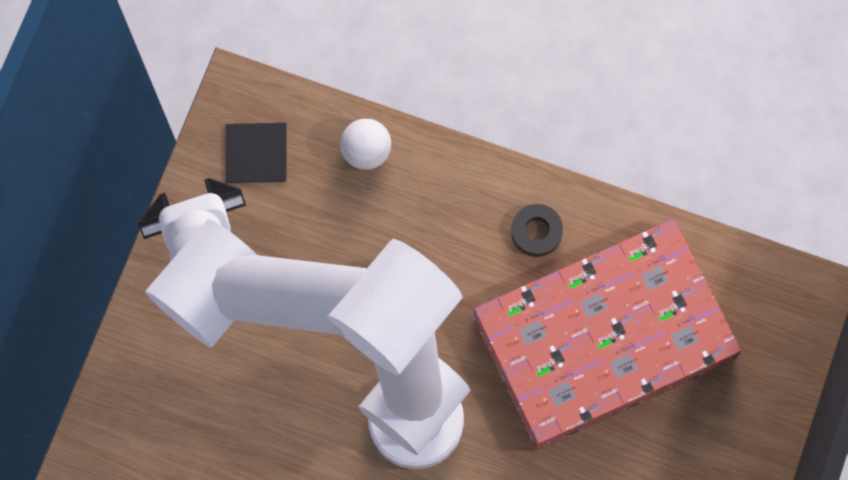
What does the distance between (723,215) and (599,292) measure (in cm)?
97.2

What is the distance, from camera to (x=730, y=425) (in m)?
2.615

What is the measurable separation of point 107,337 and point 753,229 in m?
1.311

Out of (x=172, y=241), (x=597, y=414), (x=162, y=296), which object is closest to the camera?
(x=162, y=296)

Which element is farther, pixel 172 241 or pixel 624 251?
pixel 624 251

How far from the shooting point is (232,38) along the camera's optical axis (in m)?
3.613

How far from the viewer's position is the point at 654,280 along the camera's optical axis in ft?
8.546

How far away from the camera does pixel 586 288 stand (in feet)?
8.539

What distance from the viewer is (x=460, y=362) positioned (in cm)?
263.9

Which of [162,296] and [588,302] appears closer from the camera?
[162,296]

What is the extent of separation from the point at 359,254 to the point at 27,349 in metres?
0.552

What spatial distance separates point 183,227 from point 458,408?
53.4 centimetres

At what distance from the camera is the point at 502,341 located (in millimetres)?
2586

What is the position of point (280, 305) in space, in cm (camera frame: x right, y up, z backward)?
(-14.4, -6.6, -205.9)

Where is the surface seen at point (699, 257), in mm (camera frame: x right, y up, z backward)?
(360, -23, -2672)

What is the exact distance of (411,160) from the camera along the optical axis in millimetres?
2709

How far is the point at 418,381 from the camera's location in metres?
2.215
